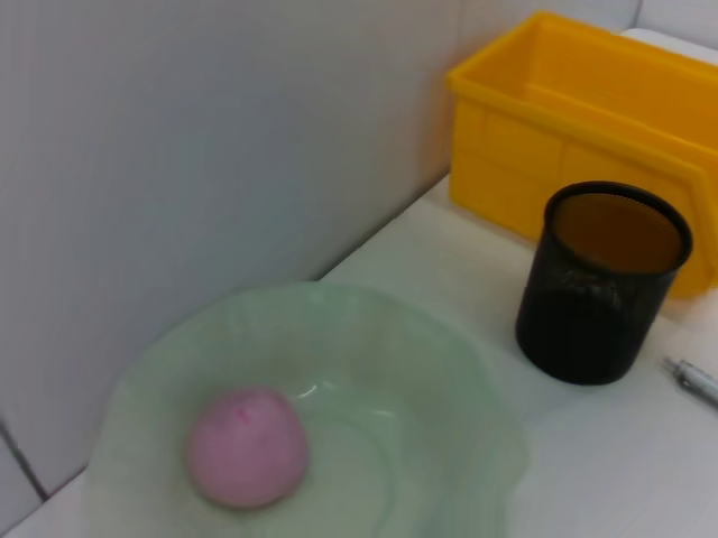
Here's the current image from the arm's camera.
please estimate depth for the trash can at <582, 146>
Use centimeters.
Roughly 45.5 centimeters.
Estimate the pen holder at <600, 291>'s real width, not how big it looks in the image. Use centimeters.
My estimate is 7.7 centimeters.
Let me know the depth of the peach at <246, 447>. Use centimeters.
Maybe 35.2 centimeters.
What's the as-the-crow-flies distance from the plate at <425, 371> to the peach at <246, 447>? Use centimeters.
Looks like 11.4 centimeters.
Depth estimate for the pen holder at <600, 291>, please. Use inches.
I'd say 15.2 inches.
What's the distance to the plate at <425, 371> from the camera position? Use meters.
Maybe 0.401 meters.
